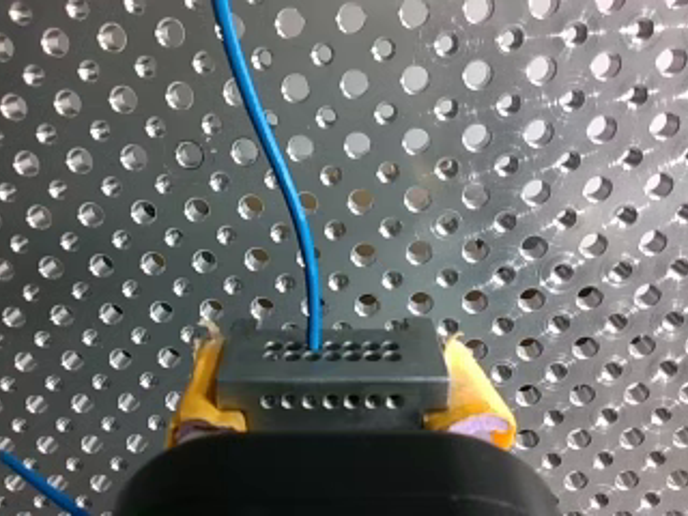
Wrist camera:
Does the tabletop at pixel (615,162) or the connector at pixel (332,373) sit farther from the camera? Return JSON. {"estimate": "tabletop"}
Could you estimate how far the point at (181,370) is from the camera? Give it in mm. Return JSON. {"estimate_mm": 258}
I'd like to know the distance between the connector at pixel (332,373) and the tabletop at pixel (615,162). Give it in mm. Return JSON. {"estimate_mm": 153}
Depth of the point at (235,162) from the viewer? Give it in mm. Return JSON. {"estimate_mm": 229}
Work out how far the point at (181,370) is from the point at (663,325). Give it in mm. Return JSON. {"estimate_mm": 184}
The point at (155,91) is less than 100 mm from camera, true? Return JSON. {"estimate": false}
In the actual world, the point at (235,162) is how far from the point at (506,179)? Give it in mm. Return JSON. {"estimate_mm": 95}
